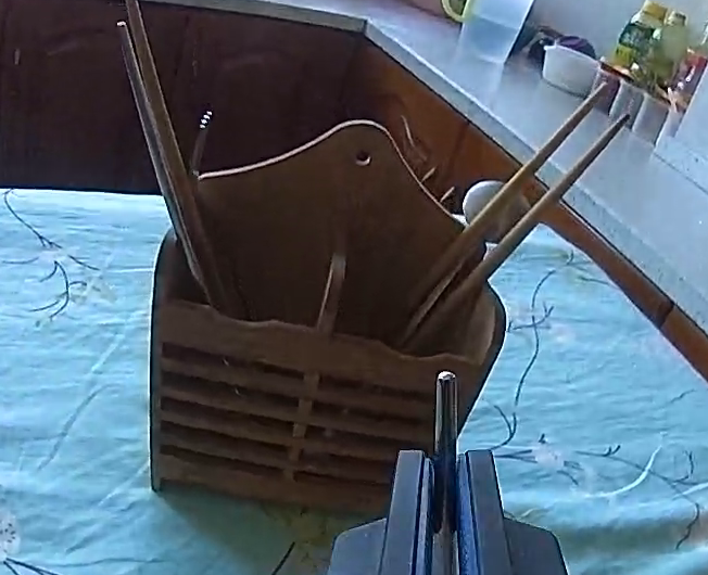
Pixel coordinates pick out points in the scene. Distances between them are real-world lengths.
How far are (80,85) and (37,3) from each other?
19.1 centimetres

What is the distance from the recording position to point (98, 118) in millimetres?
1268

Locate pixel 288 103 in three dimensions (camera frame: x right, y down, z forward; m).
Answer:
(-0.144, -0.387, 1.388)

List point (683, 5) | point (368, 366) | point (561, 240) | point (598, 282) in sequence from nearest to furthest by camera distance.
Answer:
point (368, 366), point (598, 282), point (561, 240), point (683, 5)

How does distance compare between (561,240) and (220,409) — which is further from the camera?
(561,240)

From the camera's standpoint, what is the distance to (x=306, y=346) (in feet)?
0.941

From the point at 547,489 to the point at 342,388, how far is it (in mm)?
182

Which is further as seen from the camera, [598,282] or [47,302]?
[598,282]

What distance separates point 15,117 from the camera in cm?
119.6

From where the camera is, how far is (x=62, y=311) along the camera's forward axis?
42.6 cm

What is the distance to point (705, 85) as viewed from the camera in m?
0.979

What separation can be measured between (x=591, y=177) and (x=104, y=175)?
0.992m

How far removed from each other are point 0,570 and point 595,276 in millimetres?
600

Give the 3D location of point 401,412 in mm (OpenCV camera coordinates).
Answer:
(21, 58, 306)

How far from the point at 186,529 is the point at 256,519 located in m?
0.039

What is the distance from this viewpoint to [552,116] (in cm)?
103.1

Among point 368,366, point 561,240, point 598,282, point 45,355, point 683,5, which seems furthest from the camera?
point 683,5

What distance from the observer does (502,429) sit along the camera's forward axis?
443 millimetres

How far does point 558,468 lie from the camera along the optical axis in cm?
42.0

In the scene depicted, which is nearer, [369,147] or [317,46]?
[369,147]

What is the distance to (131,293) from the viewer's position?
462 mm

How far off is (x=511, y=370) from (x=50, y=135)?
1.115 m

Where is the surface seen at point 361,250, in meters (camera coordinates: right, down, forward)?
(0.003, -0.018, 0.320)
